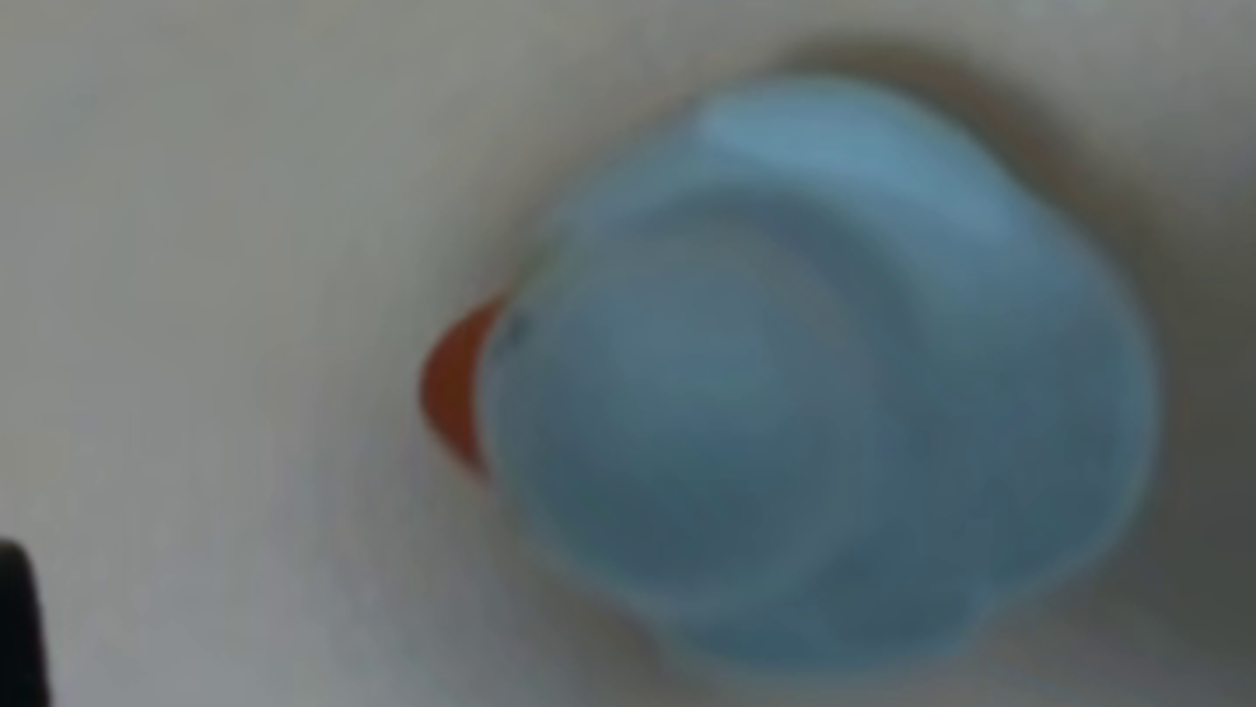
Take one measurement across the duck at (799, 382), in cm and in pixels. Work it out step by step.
True size ≈ 5.4 cm
Edge pixels: (574, 185), (1038, 590)
Size in pixels = sqrt((1038 - 574)^2 + (590 - 185)^2) = 616 px
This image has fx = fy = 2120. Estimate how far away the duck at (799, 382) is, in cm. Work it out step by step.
Depth = focal length * true size / size in pixels = 2120 * 5.4 / 616 = 18.6 cm
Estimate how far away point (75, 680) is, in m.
0.198
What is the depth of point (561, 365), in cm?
17.2
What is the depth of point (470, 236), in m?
0.197
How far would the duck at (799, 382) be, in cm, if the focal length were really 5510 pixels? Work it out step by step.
Depth = focal length * true size / size in pixels = 5510 * 5.4 / 616 = 48.3 cm
